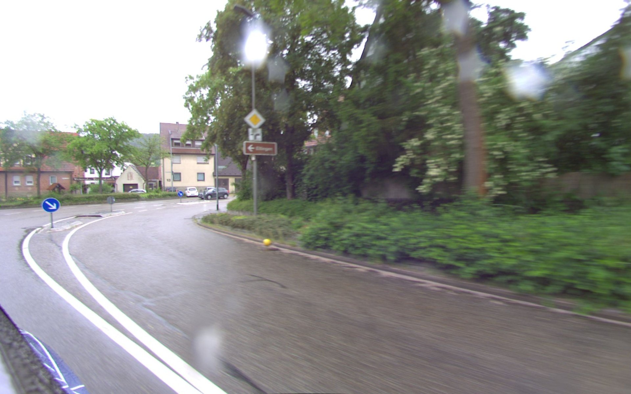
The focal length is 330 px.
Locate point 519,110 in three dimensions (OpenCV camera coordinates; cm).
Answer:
(448, -179, 704)

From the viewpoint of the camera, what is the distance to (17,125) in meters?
33.7

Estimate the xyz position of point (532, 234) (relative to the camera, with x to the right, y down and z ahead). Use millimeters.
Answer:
(3373, 579, 4978)

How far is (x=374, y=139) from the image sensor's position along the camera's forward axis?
8827mm

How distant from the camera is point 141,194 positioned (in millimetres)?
44796

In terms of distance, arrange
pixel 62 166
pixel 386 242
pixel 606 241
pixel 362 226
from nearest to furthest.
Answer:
pixel 606 241
pixel 386 242
pixel 362 226
pixel 62 166

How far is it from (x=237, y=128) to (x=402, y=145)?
8284 millimetres

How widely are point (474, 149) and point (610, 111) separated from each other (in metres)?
3.55

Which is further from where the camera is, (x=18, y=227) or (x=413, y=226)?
(x=18, y=227)

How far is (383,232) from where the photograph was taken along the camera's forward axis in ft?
21.5

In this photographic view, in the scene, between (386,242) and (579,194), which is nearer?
(386,242)

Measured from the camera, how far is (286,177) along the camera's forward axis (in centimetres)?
1652

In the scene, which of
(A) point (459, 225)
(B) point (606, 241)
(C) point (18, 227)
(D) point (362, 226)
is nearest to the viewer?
(B) point (606, 241)

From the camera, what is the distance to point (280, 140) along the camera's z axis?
17021 millimetres

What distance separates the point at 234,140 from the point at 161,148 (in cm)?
3235

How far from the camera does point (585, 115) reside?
664 centimetres

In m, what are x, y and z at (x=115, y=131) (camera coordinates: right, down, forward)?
(-22.30, -7.13, 37.53)

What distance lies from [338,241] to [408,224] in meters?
1.70

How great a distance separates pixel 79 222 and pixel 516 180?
19.2 meters

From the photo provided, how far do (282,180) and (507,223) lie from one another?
536 inches

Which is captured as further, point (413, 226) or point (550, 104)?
point (550, 104)

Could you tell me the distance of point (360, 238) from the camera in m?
6.92

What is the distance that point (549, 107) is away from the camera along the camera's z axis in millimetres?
6937
